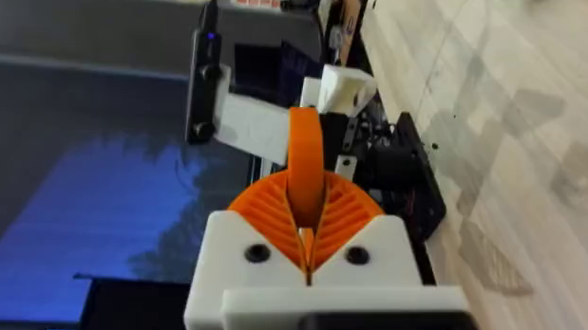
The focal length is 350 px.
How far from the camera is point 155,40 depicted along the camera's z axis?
3.177 meters

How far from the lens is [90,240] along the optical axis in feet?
8.077

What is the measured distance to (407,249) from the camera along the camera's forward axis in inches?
5.62

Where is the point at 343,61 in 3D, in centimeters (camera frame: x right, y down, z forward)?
(22.1, -46.6, 154.5)

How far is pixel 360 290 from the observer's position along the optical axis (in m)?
0.115

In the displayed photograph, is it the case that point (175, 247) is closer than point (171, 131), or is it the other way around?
point (175, 247)

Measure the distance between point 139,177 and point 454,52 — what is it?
2724 mm

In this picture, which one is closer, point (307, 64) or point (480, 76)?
point (480, 76)

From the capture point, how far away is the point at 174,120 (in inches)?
119.82

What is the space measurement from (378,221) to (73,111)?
344.2cm

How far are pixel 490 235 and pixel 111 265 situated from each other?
259.6 cm

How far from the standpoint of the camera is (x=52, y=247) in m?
2.406

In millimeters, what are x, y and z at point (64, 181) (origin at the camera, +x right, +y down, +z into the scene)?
(-1731, 125, 2648)

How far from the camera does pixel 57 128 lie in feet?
9.411

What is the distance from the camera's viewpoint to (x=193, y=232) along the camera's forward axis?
2.586m

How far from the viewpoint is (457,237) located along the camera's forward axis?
388 millimetres

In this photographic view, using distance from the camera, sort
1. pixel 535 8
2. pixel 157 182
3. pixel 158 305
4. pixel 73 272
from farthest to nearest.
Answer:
pixel 157 182
pixel 73 272
pixel 158 305
pixel 535 8

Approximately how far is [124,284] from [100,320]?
0.611ft

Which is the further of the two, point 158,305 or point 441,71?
point 158,305

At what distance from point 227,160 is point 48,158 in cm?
136.0

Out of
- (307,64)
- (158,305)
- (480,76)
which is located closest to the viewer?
(480,76)

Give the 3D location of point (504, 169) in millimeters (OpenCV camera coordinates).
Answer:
(196, 4, 320)

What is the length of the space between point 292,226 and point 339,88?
0.144m
